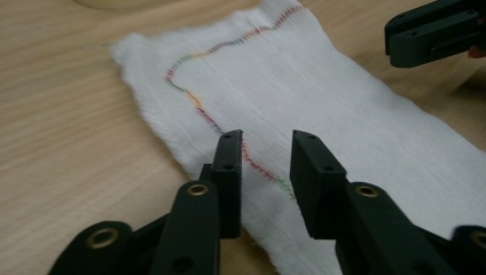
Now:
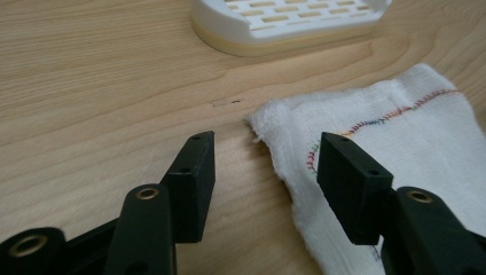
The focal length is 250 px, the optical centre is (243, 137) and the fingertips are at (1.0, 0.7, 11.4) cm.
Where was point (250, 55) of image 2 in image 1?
[121, 7]
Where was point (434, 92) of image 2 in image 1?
[286, 10]
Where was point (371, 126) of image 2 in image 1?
[231, 46]
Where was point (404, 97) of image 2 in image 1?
[262, 20]
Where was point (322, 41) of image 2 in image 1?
out of view
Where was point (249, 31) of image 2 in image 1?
out of view
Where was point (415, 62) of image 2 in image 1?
out of view
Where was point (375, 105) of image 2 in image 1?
[235, 30]
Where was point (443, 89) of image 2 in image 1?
[291, 7]
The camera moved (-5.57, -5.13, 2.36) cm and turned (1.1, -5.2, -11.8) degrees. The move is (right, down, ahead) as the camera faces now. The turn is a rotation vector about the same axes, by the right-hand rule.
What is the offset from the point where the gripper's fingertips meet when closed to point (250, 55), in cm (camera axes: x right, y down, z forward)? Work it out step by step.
Same point in image 1: (121, 7)
Lens distortion: small
Corrected for the turn = (121, 7) rotated by (-1.1, 5.2, 11.8) degrees = (176, -2)
Disparity in x = 176 - 250 = -74 px
Pixels from centre = 176 - 243 = -67 px
Depth = (focal length × move right - pixels from centre × move ahead) / disparity = (250 × (-5.57) - (-67) × 2.36) / (-74) = (-1392.5 - (-158.12)) / (-74) = -1234.38 / (-74) = 16.7 cm
Right of the camera = (x - centre x) × depth / focal length = (250 - 243) × 16.7 / 250 = 0.5 cm
Down from the camera = (y - centre y) × depth / focal length = (55 - 137) × 16.7 / 250 = -5.5 cm
Offset = (right, down, depth) - fingertips = (0.5, -5.5, 16.7) - (1.0, 0.7, 11.4) = (-0.5, -6.2, 5.3) cm
Between the fingers? no
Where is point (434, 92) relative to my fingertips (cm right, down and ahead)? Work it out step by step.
Same point in image 1: (286, 10)
Lens distortion: small
Corrected for the turn = (286, 10) rotated by (-1.1, 5.2, 11.8) degrees = (334, 27)
Disparity in x = 334 - 434 = -100 px
Pixels from centre = 334 - 243 = 91 px
Depth = (focal length × move right - pixels from centre × move ahead) / disparity = (250 × (-5.57) - 91 × 2.36) / (-100) = (-1392.5 - 214.76) / (-100) = -1607.26 / (-100) = 16.1 cm
Right of the camera ≈ 12.5 cm
Down from the camera ≈ -3.0 cm
Offset = (right, down, depth) - fingertips = (12.5, -3.0, 16.1) - (1.0, 0.7, 11.4) = (11.5, -3.7, 4.7) cm
Between the fingers? no
